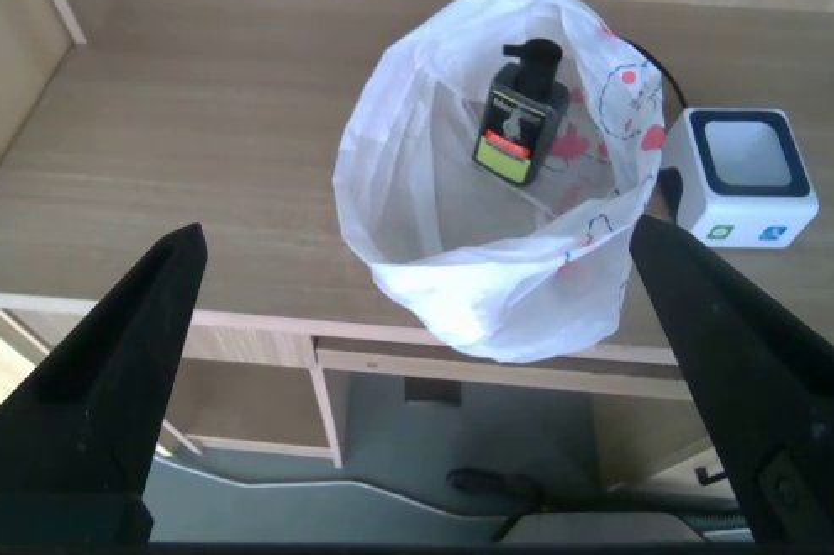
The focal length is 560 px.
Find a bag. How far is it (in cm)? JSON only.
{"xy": [501, 269], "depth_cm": 37.1}
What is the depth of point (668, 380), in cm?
50.5
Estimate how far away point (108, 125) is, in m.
0.551
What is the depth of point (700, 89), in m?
0.588
